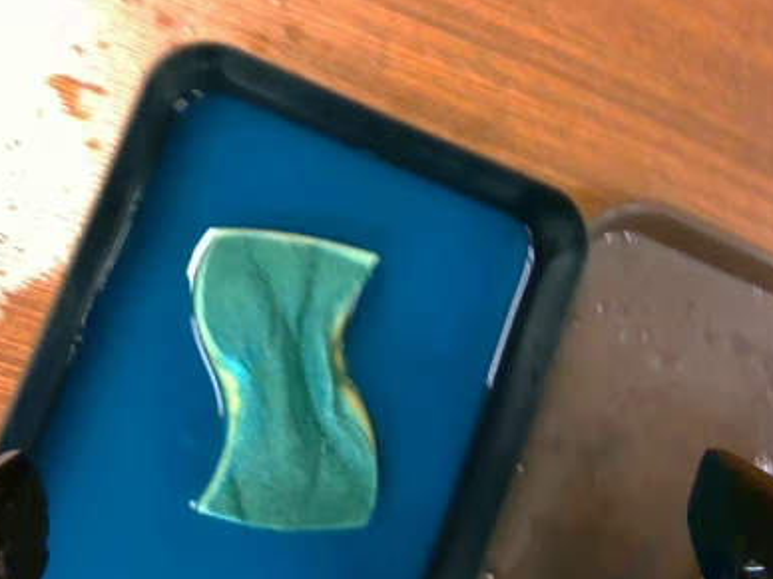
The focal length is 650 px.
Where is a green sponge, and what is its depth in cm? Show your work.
Pixel: (277, 283)
Opposite edges: (282, 233), (282, 528)
Size in the image = 528 - 233 = 295 px
Actual size ≈ 11.3 cm
Distance from the camera = focal length · actual size / size in the image = 650 · 11.3 / 295 = 24.9 cm
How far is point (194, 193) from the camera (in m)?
0.273
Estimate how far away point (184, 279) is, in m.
0.271
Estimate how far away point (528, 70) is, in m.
0.310
